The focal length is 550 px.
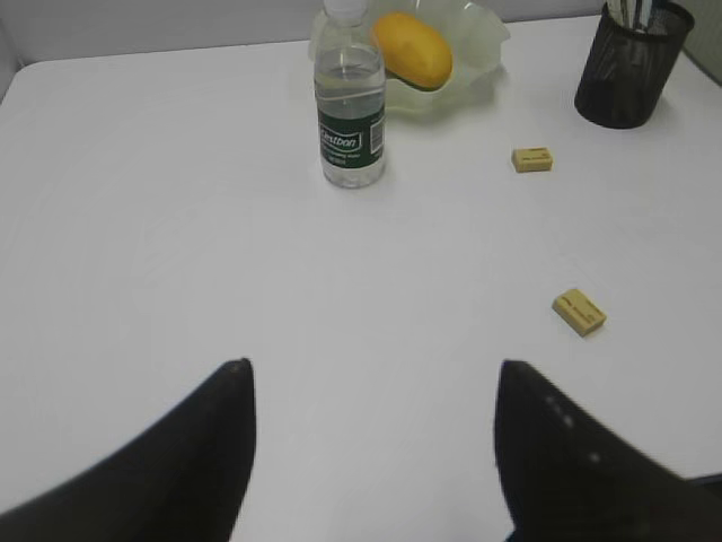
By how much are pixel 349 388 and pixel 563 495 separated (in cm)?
30.2

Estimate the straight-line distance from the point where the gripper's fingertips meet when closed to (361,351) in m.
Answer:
0.28

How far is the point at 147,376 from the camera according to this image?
386mm

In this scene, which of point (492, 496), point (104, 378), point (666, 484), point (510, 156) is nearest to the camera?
point (666, 484)

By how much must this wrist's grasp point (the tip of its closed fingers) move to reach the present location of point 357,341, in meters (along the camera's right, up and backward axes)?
(-0.005, -0.035, -0.282)

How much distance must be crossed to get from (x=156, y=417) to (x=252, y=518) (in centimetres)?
9.5

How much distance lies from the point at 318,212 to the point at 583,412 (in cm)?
40.9

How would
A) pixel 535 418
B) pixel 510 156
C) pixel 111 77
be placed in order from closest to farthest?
pixel 535 418
pixel 510 156
pixel 111 77

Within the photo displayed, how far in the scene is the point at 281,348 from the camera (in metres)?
0.40

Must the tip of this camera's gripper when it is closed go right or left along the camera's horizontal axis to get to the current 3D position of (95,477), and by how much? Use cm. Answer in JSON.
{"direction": "left", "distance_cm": 3.8}

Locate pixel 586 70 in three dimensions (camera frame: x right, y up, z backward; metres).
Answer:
(0.230, 0.183, -0.570)

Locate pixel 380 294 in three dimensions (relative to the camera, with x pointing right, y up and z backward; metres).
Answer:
(0.016, -0.035, -0.431)

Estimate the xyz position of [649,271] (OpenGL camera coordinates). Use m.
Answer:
(0.229, -0.017, -0.443)

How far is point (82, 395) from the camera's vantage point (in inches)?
14.83

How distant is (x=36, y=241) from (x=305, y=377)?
0.878 ft

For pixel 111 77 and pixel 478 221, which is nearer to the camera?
pixel 478 221

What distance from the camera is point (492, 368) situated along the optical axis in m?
0.39

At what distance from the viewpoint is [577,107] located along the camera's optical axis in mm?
591

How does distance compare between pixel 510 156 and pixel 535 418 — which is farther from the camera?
pixel 510 156

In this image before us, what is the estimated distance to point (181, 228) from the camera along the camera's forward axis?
480 millimetres

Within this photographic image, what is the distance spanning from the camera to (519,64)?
650 millimetres

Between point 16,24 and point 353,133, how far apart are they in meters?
0.44

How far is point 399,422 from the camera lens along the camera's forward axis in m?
0.36

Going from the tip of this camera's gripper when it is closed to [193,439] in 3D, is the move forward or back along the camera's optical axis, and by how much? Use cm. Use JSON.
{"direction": "back", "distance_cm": 3.5}

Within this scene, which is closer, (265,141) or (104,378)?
(104,378)

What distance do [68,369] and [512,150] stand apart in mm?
426

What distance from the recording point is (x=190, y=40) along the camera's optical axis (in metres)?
0.67
